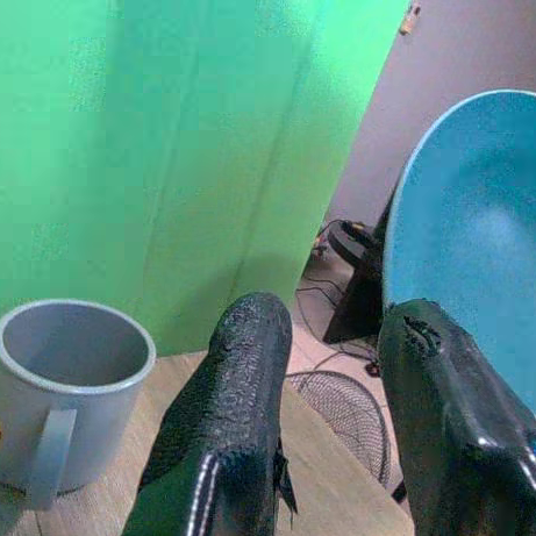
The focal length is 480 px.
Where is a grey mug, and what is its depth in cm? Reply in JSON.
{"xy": [64, 388], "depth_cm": 24.6}
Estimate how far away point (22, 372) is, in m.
0.246
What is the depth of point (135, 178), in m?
0.332
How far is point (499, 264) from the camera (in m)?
0.225
